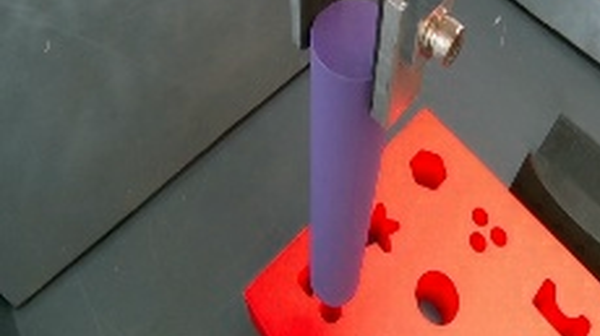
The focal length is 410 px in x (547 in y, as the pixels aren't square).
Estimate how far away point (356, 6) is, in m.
0.161
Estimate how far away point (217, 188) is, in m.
0.428
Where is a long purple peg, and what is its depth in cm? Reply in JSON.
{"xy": [335, 173], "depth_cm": 18.0}
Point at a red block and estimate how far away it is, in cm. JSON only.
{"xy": [303, 334], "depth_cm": 31.4}
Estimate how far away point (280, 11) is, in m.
0.479
